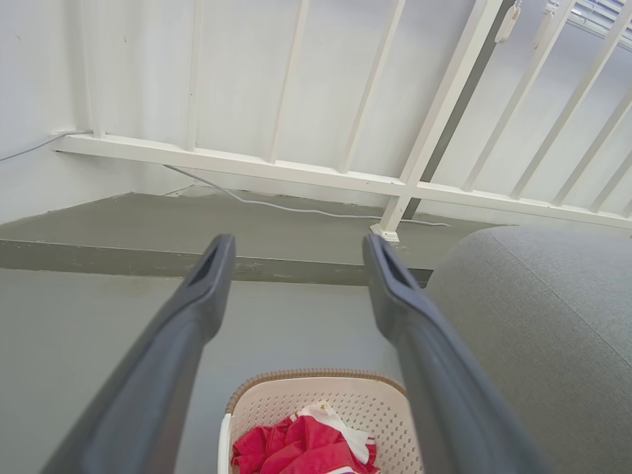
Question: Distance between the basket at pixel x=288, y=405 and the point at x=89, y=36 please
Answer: Approximately 747 mm

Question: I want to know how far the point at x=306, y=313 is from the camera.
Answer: Approximately 750 mm

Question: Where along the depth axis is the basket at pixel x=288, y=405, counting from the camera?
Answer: Approximately 492 mm

